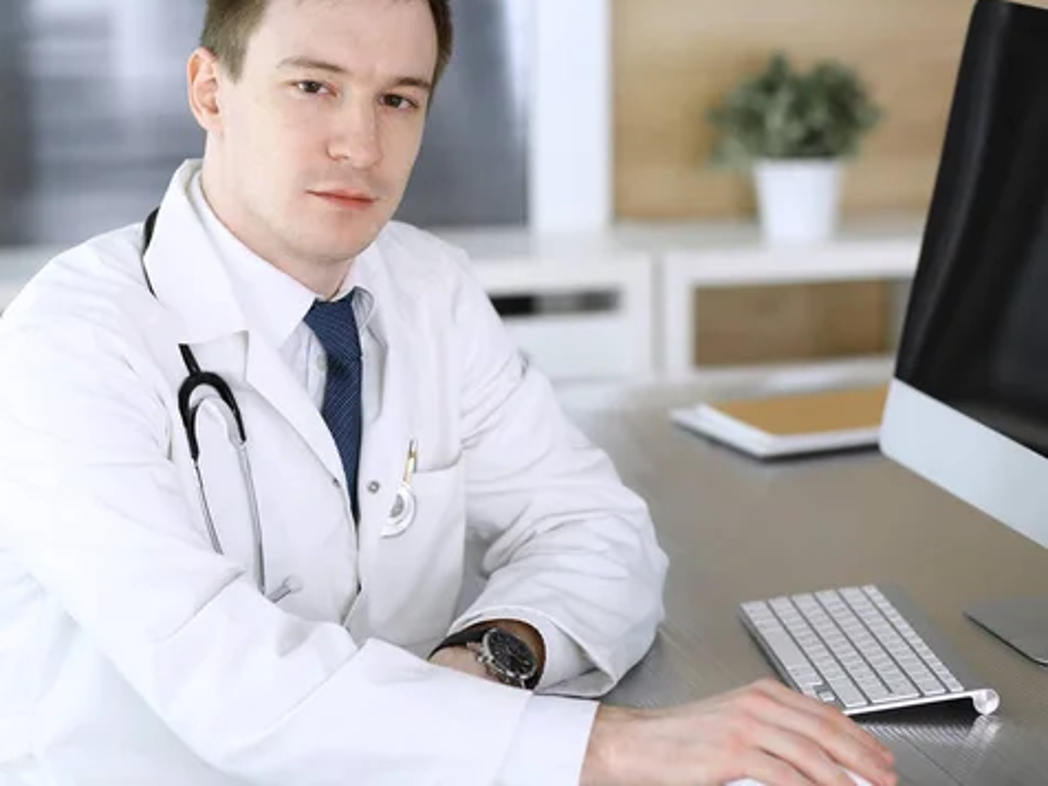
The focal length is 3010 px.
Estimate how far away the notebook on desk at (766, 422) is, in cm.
284.2
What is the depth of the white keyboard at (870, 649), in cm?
225.2
